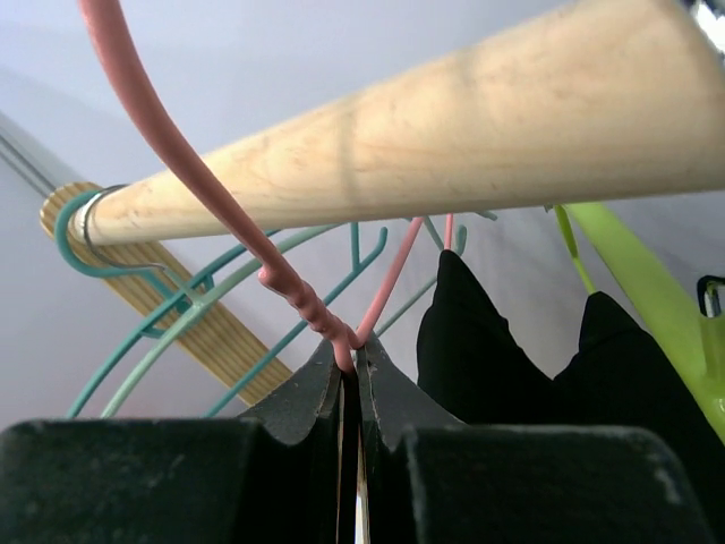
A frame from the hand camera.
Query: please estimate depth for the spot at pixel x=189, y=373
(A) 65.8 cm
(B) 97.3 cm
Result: (B)
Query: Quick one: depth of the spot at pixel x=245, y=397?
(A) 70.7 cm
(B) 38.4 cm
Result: (B)
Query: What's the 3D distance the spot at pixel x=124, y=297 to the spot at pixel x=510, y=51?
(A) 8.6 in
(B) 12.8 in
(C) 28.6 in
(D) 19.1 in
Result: (B)
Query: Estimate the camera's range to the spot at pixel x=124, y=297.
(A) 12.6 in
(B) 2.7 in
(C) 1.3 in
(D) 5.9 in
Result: (A)
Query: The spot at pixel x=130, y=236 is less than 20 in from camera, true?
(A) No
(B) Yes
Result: (B)
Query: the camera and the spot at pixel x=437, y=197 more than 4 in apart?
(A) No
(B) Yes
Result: (A)
